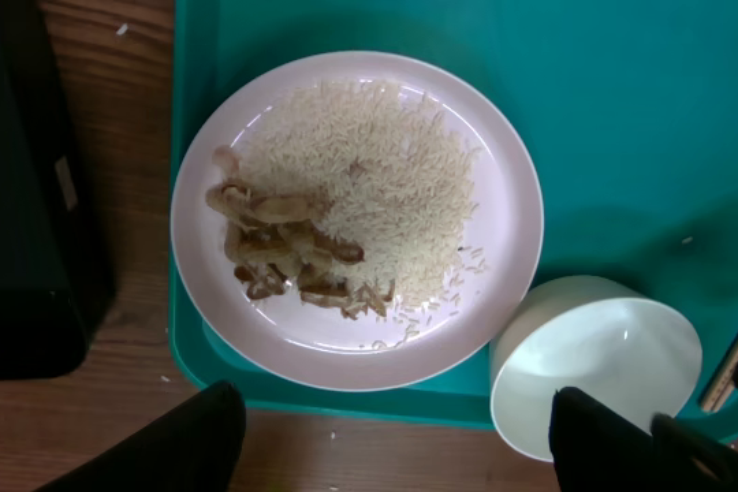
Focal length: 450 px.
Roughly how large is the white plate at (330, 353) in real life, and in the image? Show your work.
Physical size ~ 18.2 cm
Opposite edges: (171, 221), (541, 221)
Size in pixels = 541 - 171 = 370 px
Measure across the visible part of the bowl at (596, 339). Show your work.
Physical size ~ 11.0 cm
Opposite edges: (492, 388), (692, 328)
Size in pixels = sqrt((692 - 492)**2 + (388 - 328)**2) = 209 px
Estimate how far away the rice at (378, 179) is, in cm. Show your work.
Physical size ~ 12.4 cm
Opposite edges: (291, 91), (461, 264)
Size in pixels = sqrt((461 - 291)**2 + (264 - 91)**2) = 243 px
Distance from the camera = focal length * physical size / size in pixels = 450 * 12.4 / 243 = 23.0 cm
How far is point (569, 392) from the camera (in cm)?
9.2
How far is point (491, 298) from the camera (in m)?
0.254
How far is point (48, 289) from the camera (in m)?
0.241
